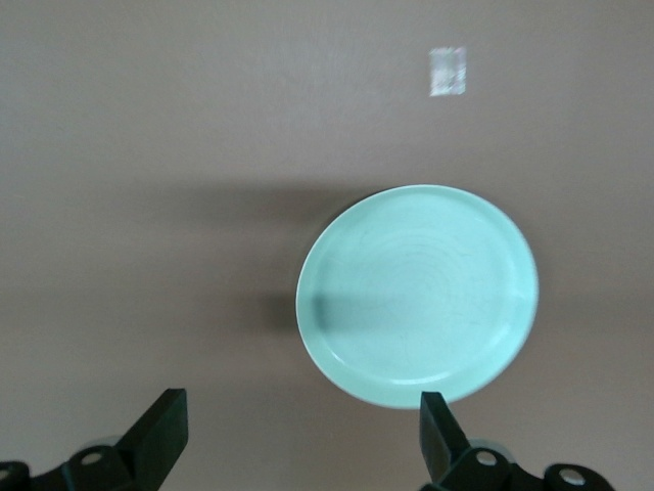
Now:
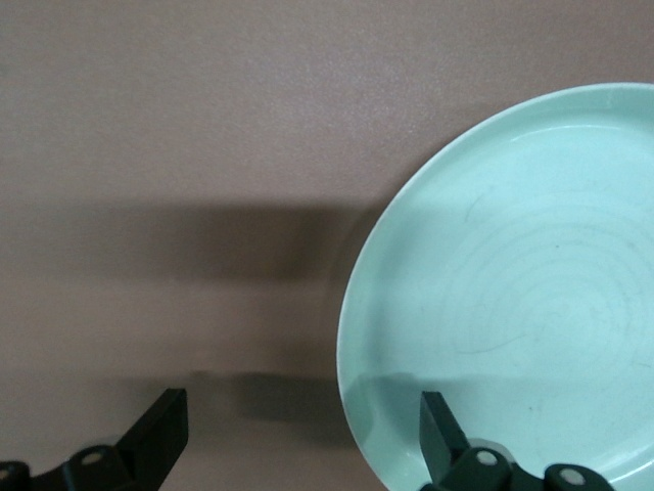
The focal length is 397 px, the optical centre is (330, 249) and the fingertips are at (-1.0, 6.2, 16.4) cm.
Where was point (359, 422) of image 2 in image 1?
[303, 321]
